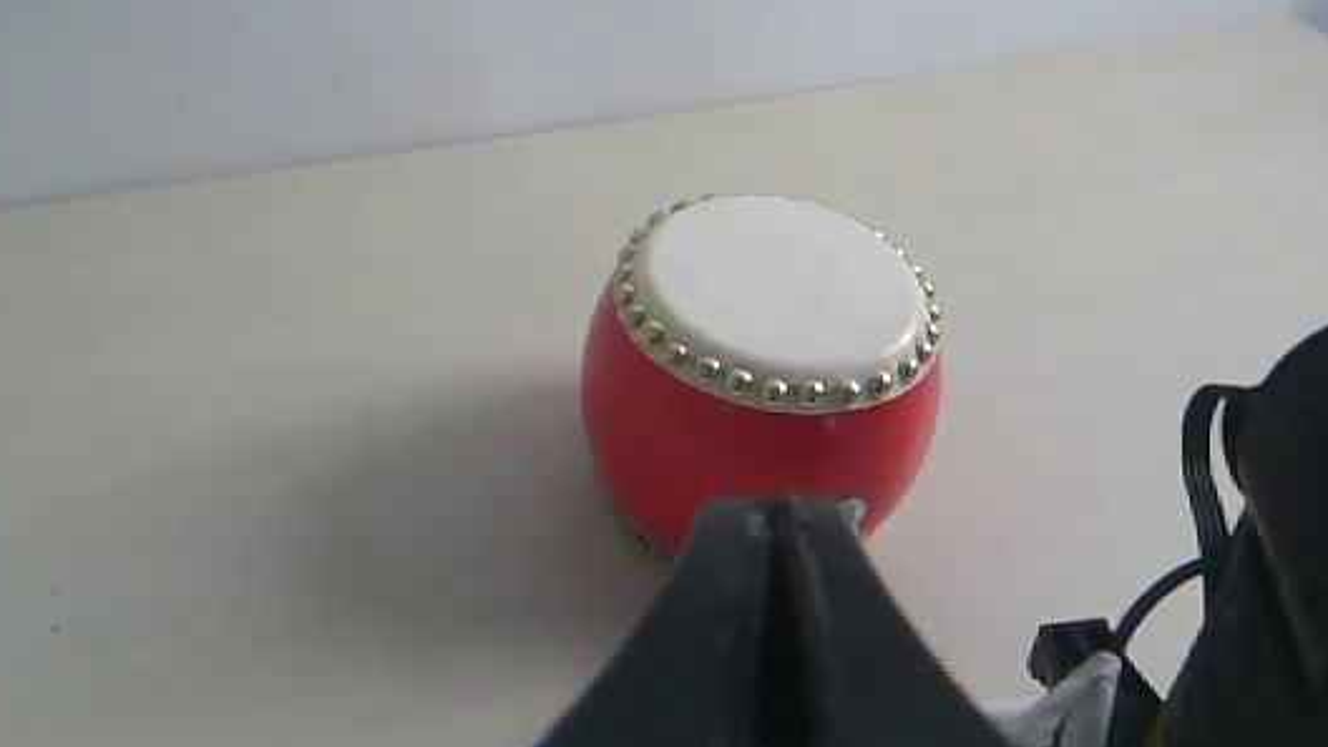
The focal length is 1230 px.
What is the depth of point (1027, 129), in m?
0.804
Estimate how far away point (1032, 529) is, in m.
0.512
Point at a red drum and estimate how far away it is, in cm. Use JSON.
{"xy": [760, 350], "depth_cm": 40.1}
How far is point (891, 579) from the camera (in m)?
0.478
